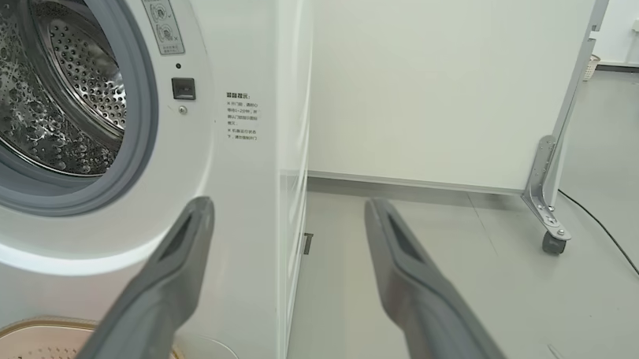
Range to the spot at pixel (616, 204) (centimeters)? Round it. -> 117
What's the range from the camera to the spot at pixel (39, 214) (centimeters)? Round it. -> 42
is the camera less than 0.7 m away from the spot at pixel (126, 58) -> Yes
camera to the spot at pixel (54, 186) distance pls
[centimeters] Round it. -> 45
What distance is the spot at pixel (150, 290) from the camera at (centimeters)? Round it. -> 7
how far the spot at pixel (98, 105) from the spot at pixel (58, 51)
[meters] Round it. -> 0.12
